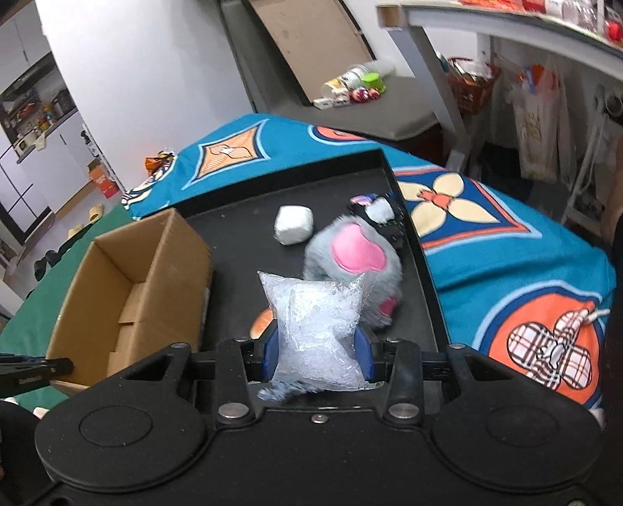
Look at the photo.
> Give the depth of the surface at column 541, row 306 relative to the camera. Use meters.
0.218 meters
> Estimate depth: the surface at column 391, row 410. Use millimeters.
56 millimeters
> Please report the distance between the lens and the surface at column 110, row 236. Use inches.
11.6 inches
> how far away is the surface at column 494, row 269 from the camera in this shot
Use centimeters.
25.1 centimeters
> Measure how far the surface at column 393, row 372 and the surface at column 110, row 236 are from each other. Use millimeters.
364 millimeters
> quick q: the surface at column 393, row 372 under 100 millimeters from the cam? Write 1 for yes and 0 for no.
1
